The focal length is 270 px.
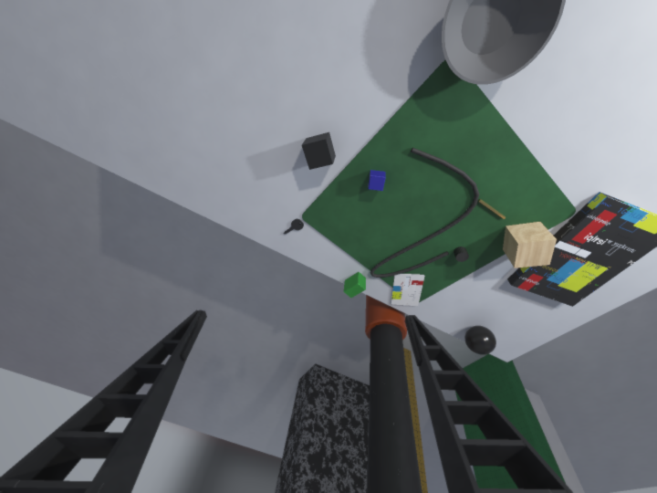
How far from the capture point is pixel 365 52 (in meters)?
0.320

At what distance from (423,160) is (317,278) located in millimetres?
1357

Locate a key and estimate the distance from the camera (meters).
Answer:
[295, 225], 0.478 meters

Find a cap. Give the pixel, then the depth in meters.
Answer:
(461, 254), 0.450 meters

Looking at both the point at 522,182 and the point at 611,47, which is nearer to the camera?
the point at 611,47

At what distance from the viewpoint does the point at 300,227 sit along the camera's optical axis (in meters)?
0.478

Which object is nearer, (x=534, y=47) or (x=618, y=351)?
(x=534, y=47)

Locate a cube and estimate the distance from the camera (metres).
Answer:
(377, 180), 0.387 metres

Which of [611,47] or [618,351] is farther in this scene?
[618,351]

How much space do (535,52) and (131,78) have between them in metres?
0.485

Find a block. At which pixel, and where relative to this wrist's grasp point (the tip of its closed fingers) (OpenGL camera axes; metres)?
(318, 151), offset (-0.001, 0.163, -0.216)

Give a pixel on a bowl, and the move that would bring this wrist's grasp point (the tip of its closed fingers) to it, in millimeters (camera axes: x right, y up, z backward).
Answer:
(496, 36), offset (192, 262, -146)

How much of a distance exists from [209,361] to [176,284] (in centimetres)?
100.2

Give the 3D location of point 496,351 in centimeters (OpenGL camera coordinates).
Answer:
(38.1, -23.6, -61.8)

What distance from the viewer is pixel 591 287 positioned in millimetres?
460

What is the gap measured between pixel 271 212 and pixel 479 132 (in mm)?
329

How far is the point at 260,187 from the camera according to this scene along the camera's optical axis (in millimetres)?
445

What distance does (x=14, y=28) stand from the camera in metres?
0.353

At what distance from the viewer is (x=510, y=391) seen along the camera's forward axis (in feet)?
5.448

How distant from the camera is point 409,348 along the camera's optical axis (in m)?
1.990

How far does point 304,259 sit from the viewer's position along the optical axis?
1.729ft

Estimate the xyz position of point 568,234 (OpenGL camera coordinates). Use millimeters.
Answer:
(357, 18, -408)
